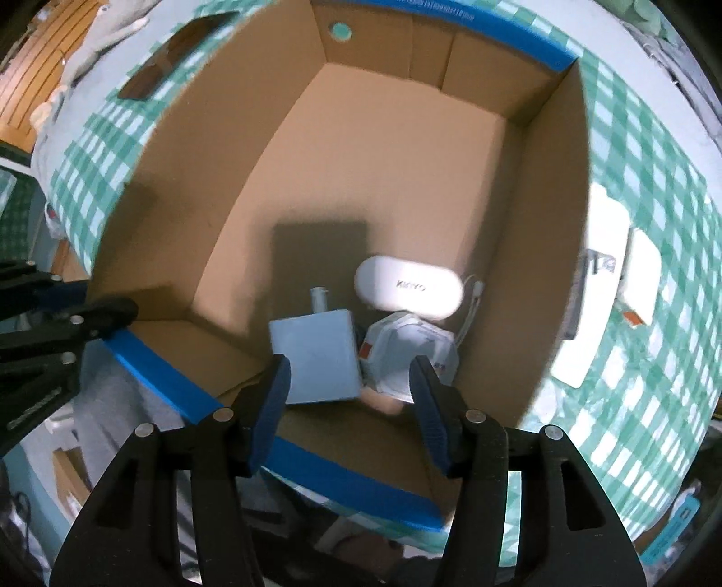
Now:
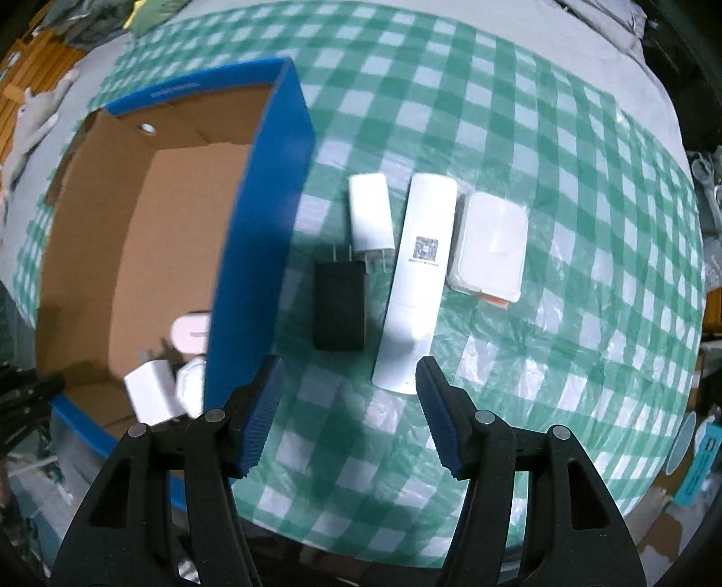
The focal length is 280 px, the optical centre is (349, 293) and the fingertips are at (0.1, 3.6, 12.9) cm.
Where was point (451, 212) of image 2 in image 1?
[625, 239]
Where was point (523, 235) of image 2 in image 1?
[658, 275]
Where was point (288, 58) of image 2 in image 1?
[578, 60]
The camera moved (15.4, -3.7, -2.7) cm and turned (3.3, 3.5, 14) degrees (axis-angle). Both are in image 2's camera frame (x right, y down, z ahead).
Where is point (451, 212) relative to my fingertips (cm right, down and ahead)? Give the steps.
Match in image 1: (625, 239)
Lens distortion: too large to triangulate
Estimated depth ≈ 21.3 cm
Right of the camera ≈ 8.4 cm
Down from the camera ≈ -6.6 cm
From the fingertips = (right, down, depth) - fingertips = (8.4, -6.6, 21.3) - (0.1, 3.6, 12.9) = (8.3, -10.2, 8.4) cm
Would closing now pinch that exact spot? no
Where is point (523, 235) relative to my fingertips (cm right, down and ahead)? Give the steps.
Match in image 1: (658, 275)
Lens distortion: too large to triangulate
Estimated depth ≈ 20.0 cm
Right of the camera ≈ 14.7 cm
Down from the camera ≈ -4.9 cm
From the fingertips = (right, down, depth) - fingertips = (14.7, -4.9, 20.0) - (0.1, 3.6, 12.9) = (14.6, -8.5, 7.1) cm
Would closing now pinch that exact spot? no
